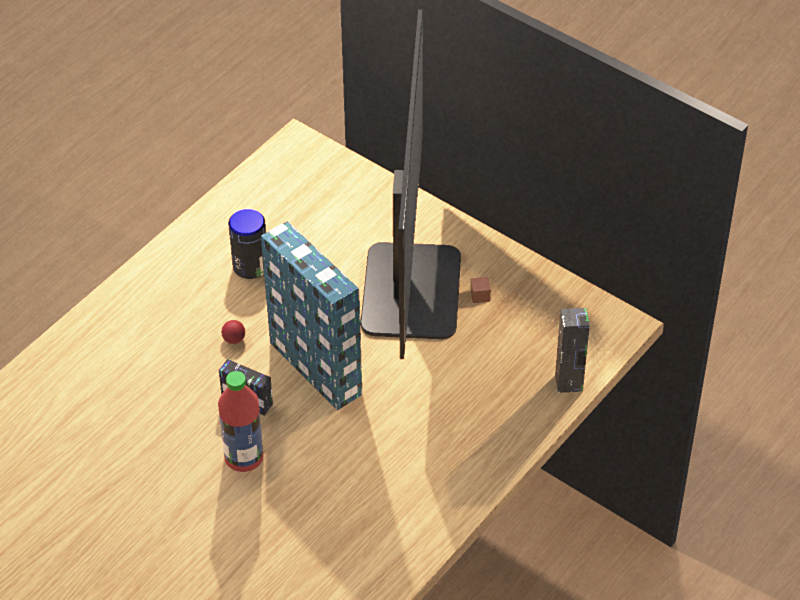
- sensor-to-spot at pixel column 246, row 242 distance: 3.56 m.
- the ball at pixel column 233, row 331 depth estimate: 3.51 m.
- depth to the box at pixel column 313, row 315: 3.32 m.
- sensor-to-can at pixel column 247, row 242 distance: 3.56 m.
- range the can at pixel column 247, row 242 to the spot at pixel column 613, row 325: 0.66 m.
- the box at pixel column 313, row 315 → the ball at pixel column 233, row 331 length: 0.24 m.
- distance camera to the spot at pixel column 764, row 74: 5.29 m.
